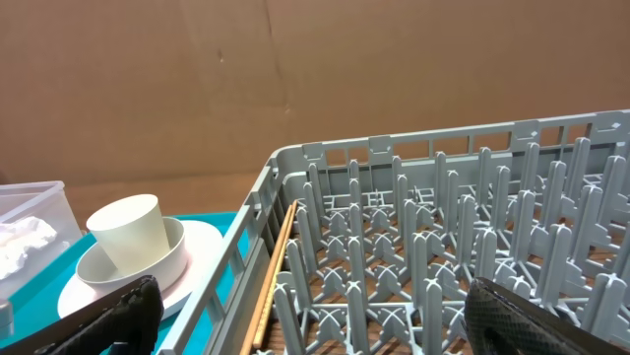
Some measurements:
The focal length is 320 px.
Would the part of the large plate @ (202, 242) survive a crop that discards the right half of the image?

yes

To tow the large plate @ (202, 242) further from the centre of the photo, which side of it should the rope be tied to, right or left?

left

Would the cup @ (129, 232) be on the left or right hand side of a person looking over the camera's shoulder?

left

